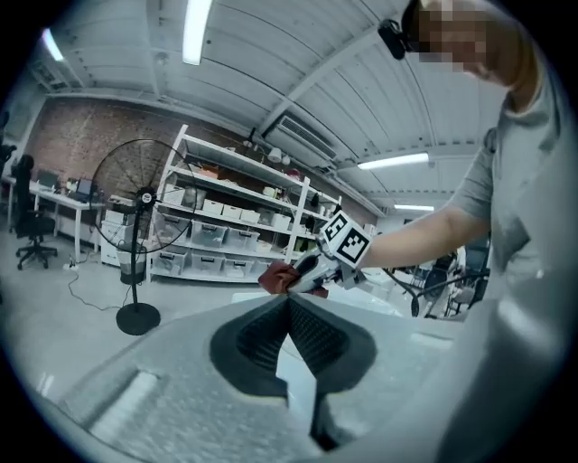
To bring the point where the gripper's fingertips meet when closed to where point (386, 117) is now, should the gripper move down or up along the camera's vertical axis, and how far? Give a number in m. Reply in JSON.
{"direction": "up", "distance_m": 1.582}

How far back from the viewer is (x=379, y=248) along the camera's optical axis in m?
0.26

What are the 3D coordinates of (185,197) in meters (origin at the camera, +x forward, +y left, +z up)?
(1.378, 1.217, 0.362)

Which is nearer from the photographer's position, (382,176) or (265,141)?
(265,141)

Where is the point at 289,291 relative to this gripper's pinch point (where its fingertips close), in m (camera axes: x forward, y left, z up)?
(0.152, 0.005, -0.076)

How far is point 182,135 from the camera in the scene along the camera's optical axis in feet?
3.92

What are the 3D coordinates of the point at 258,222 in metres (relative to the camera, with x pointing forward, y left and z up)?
(1.965, 0.431, 0.076)

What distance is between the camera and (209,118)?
1689mm

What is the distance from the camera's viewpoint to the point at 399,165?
2.23 m

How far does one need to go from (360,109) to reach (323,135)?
85.8 centimetres

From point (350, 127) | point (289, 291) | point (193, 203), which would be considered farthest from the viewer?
point (350, 127)

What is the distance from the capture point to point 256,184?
242.3 cm

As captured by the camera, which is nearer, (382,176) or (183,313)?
(183,313)

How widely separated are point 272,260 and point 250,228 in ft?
2.01

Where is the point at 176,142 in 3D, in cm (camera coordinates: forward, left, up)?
(117.4, 131.0, 100.7)

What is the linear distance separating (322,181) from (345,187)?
69.1cm

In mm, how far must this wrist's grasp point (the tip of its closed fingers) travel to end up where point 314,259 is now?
198

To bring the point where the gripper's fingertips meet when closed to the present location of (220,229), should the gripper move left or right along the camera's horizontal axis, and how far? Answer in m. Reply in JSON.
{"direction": "left", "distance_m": 0.825}

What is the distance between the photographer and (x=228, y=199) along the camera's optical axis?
2157mm

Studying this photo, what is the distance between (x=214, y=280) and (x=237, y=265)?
1.265ft

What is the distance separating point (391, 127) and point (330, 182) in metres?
1.98

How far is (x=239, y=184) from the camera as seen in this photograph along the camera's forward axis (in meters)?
2.25

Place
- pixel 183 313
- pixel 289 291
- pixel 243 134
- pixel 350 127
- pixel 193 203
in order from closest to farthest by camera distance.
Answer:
pixel 289 291 → pixel 183 313 → pixel 193 203 → pixel 350 127 → pixel 243 134

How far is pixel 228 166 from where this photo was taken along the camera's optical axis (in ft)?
6.78

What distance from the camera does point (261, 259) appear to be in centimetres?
204.0

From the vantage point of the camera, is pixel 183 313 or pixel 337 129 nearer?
pixel 183 313

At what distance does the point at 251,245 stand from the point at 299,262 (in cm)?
168.5
